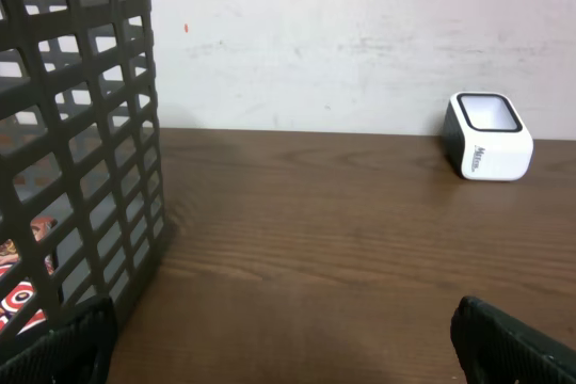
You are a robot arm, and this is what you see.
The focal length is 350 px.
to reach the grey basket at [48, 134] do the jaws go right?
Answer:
no
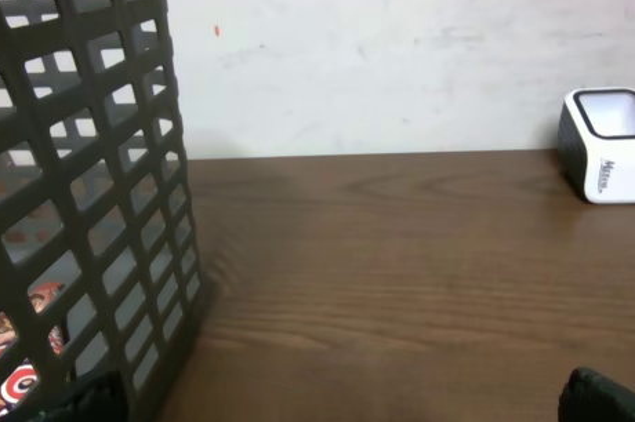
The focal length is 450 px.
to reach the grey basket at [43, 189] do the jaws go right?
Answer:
no
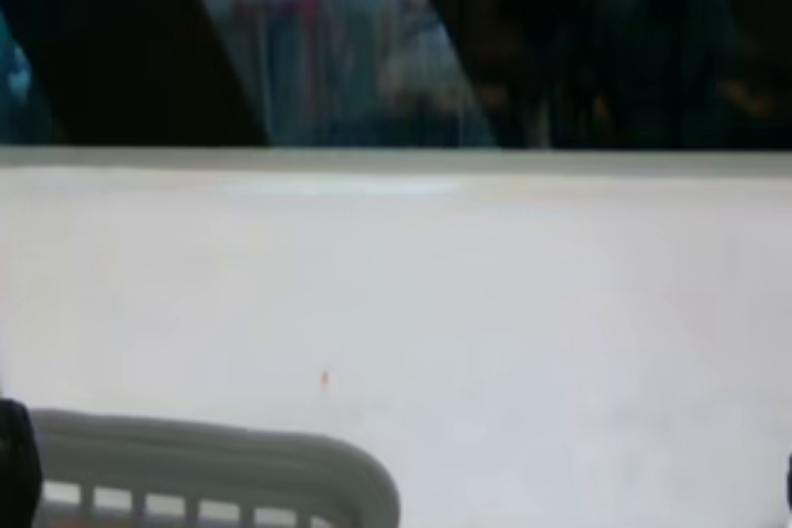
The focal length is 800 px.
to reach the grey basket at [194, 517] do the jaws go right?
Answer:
no
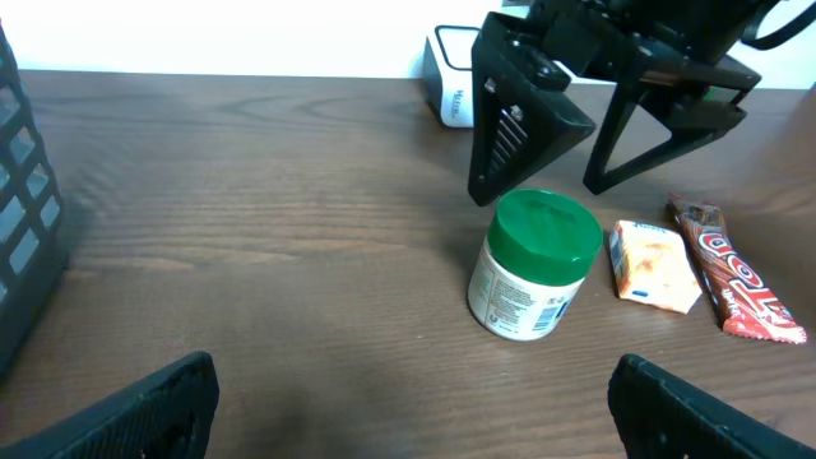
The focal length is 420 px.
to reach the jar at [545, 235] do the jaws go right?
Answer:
yes
